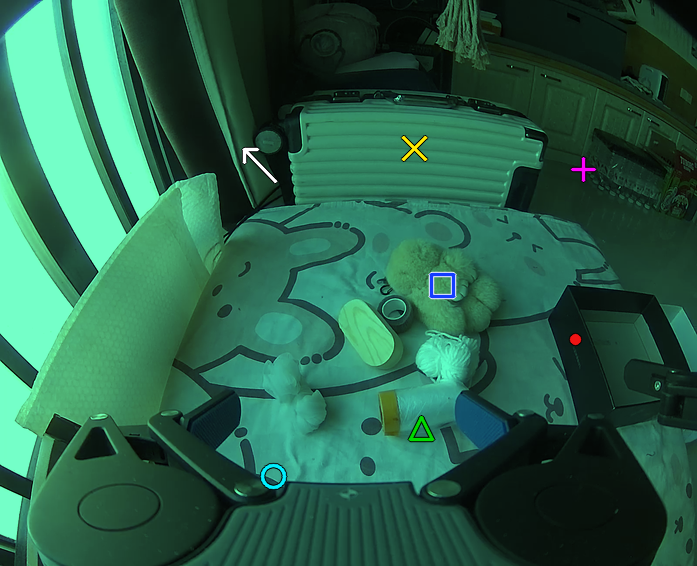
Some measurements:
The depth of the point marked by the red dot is 323 millimetres.
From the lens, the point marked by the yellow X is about 494 millimetres away.
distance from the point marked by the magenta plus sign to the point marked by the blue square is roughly 1476 millimetres
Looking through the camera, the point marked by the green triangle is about 308 millimetres away.
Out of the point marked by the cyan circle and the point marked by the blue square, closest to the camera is the point marked by the cyan circle.
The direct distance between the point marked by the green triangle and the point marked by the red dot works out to 218 millimetres.
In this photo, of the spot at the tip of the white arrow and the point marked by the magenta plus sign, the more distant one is the point marked by the magenta plus sign.
